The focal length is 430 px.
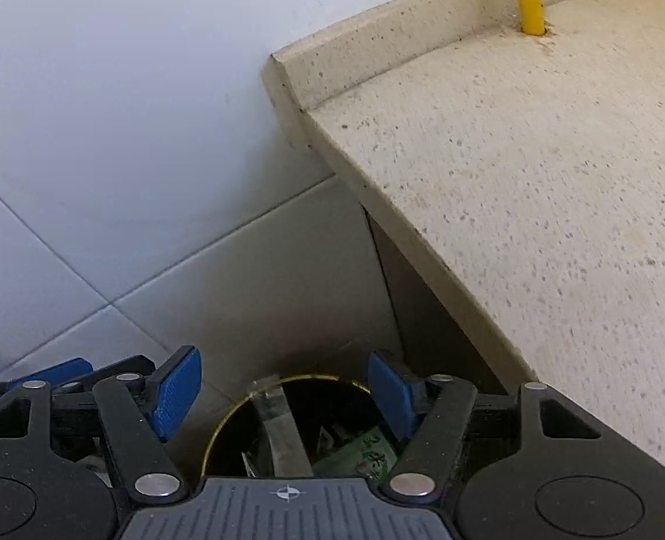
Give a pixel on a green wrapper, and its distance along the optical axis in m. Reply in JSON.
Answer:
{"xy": [361, 454], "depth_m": 0.496}

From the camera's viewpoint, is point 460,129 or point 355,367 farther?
point 355,367

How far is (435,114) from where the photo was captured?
0.235 meters

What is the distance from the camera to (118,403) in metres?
0.078

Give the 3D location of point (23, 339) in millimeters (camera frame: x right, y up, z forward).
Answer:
(-271, -65, 308)

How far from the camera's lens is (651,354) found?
12.9 centimetres

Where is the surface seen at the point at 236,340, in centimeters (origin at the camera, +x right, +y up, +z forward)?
(-9.8, -7.3, 43.3)

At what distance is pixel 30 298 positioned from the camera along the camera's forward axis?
11.25 inches

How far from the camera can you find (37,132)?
0.687 feet

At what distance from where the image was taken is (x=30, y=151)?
215mm

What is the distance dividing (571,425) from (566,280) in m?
0.097

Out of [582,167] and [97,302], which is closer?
[582,167]

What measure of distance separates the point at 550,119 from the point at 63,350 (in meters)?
0.423

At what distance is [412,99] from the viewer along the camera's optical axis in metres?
0.249

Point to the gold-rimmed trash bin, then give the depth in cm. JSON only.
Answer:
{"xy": [231, 422], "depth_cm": 45.6}

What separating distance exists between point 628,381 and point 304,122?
24.7 cm

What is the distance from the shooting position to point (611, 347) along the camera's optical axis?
0.136 meters

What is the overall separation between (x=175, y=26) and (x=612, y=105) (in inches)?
10.32

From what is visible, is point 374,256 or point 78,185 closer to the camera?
point 78,185
